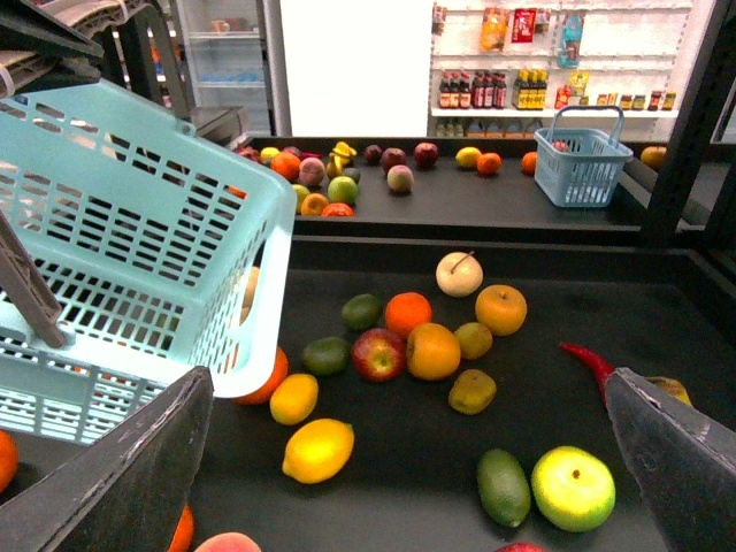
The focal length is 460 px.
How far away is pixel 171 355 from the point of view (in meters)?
0.549

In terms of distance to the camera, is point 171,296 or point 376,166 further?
point 376,166

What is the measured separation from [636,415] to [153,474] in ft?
0.298

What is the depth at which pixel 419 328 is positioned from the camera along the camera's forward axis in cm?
69.6

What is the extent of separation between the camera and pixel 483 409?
64.5 centimetres

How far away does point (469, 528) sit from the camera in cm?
50.0

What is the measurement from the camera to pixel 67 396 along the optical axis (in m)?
0.328

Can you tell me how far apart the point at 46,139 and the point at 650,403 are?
54.7cm

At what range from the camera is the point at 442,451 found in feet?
1.922

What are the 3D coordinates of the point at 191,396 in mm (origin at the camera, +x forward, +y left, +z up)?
(89, 34, -22)

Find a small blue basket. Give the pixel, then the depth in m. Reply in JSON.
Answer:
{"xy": [581, 167], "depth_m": 1.235}

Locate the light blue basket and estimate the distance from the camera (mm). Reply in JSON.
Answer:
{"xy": [128, 265], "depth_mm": 538}

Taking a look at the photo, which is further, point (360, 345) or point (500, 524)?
point (360, 345)

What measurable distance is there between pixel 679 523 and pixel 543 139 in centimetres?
143.4

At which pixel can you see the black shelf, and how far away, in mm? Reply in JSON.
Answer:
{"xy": [391, 511], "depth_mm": 520}

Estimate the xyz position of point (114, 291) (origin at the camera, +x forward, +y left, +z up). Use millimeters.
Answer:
(536, 299, -12)

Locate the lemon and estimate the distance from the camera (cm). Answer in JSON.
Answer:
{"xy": [319, 450], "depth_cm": 52.9}

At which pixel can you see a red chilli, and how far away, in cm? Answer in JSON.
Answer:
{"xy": [587, 360], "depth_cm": 71.7}

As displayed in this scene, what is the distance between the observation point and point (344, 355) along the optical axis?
70.1 cm

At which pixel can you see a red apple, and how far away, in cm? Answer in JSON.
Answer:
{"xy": [378, 353], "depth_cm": 66.4}

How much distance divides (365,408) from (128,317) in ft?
1.077

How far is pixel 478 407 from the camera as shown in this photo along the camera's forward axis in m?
0.625

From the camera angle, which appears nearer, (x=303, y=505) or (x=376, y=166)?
(x=303, y=505)
